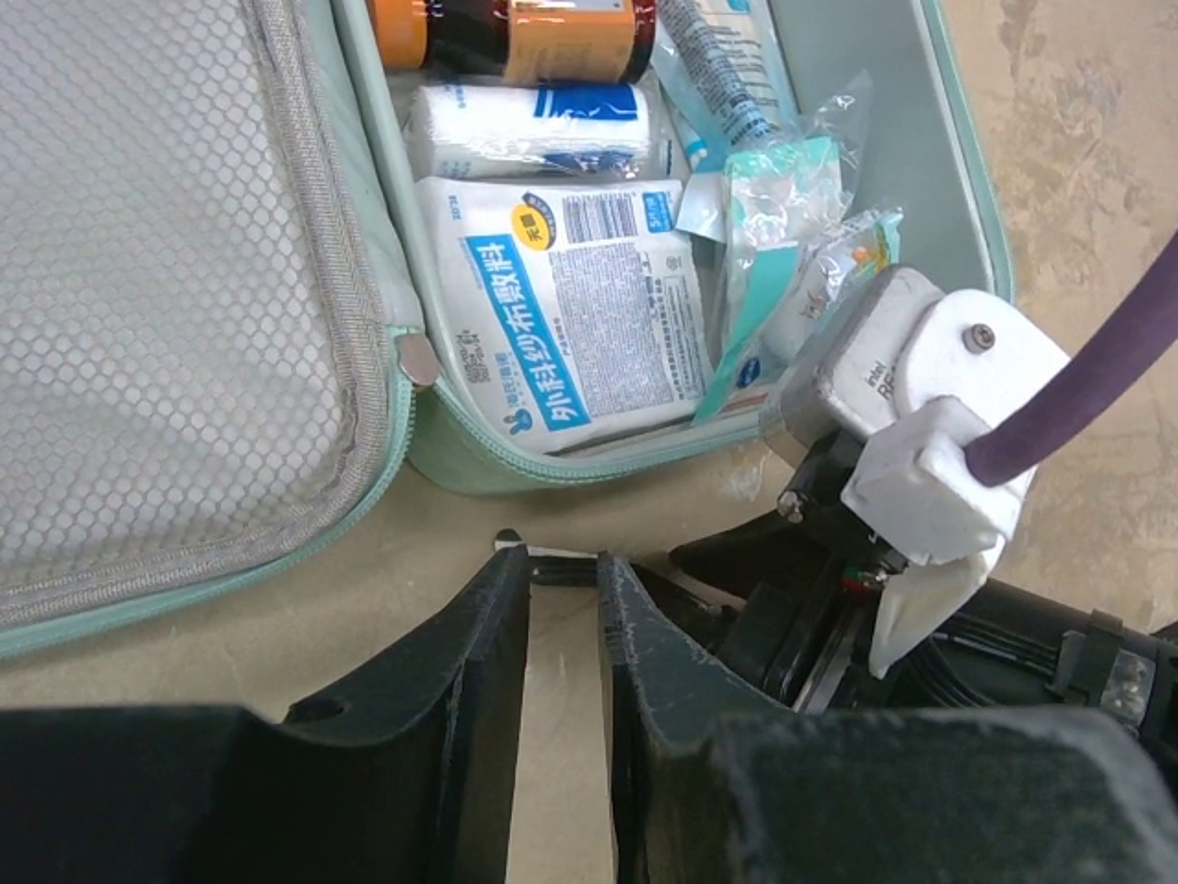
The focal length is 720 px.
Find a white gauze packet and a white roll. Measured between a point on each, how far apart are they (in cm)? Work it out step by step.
White gauze packet: pixel (571, 308), depth ≈ 25.7 cm
White roll: pixel (472, 133), depth ≈ 23.7 cm
Gap in the image plane ≈ 6.3 cm
Depth gap = 25.7 - 23.7 = 2.0 cm
Straight-line distance = √(gap in the image plane² + depth gap²) = √(6.3² + 2.0²) = 6.6 cm
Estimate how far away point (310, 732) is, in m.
0.06
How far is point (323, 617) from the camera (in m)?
0.23
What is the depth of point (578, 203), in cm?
25.8
